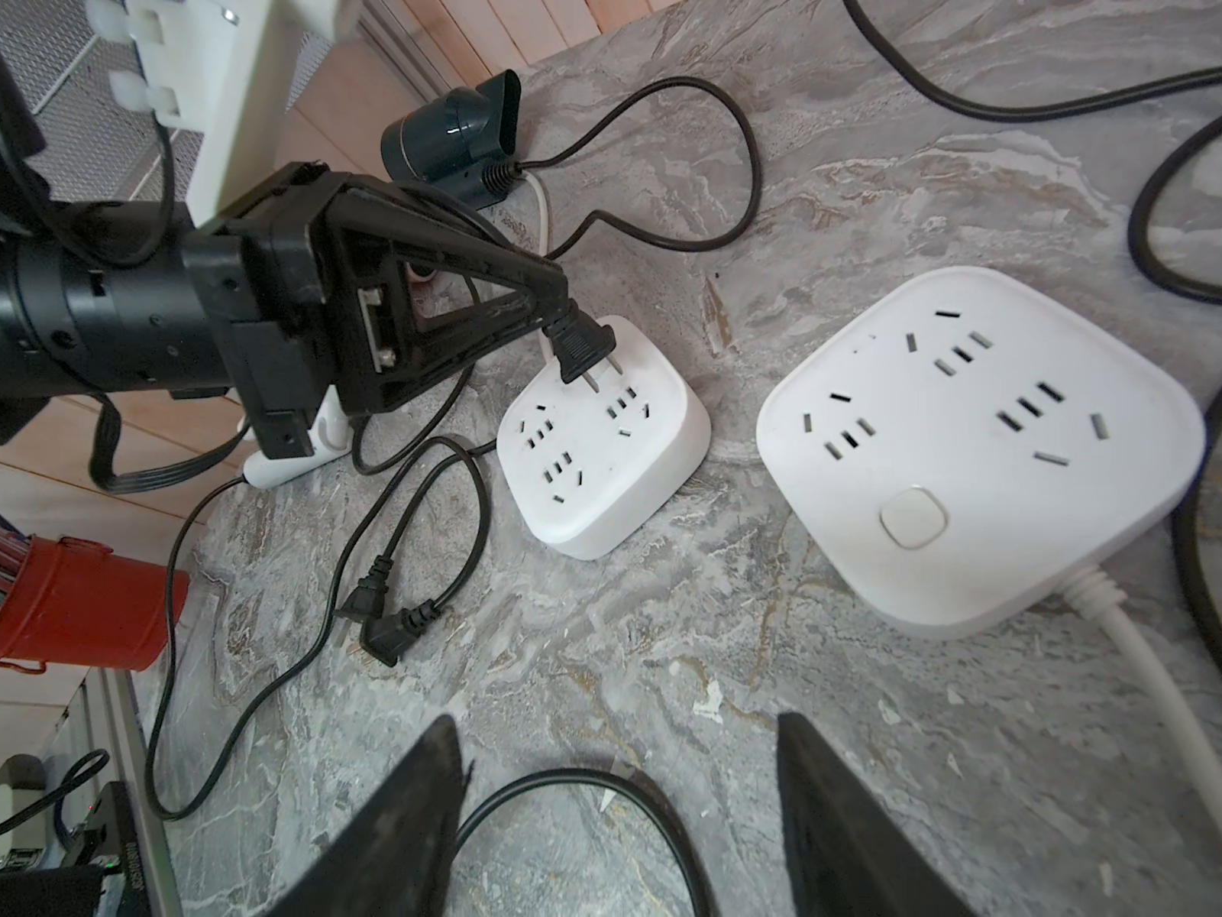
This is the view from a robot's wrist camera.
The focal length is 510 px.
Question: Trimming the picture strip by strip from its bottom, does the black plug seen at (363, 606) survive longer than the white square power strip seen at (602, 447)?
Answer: no

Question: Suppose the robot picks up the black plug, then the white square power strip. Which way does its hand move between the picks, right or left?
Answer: right

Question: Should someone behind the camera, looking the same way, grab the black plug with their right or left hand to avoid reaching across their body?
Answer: left

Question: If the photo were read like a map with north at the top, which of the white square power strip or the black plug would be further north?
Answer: the white square power strip

